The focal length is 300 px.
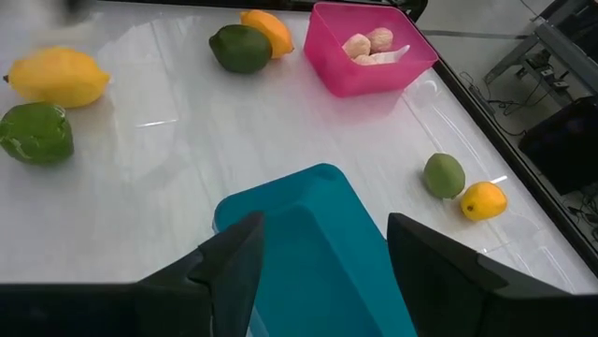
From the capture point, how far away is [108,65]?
0.333 meters

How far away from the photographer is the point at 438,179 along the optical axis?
1.282ft

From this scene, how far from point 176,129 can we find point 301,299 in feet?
0.702

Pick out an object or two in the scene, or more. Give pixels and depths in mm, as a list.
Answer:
- teal bin [313, 253]: 303 mm

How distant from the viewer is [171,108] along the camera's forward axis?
33.4 cm

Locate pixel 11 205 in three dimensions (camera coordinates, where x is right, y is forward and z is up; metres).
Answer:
(-0.228, 0.236, -0.027)

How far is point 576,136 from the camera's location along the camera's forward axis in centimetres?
191.8

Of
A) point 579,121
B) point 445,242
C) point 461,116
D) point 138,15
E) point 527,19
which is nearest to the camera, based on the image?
point 445,242

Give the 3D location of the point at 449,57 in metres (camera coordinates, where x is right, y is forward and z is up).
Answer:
(1.224, 2.470, 0.926)

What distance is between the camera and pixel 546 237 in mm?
451

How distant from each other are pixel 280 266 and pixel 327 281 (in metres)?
0.049

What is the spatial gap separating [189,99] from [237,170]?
105 millimetres

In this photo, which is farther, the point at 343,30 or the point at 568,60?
the point at 568,60

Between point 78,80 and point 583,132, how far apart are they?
2564 mm

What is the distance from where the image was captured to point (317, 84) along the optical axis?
1.452 ft

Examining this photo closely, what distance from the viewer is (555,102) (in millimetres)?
2300

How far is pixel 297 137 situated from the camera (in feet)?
1.237

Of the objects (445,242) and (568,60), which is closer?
(445,242)
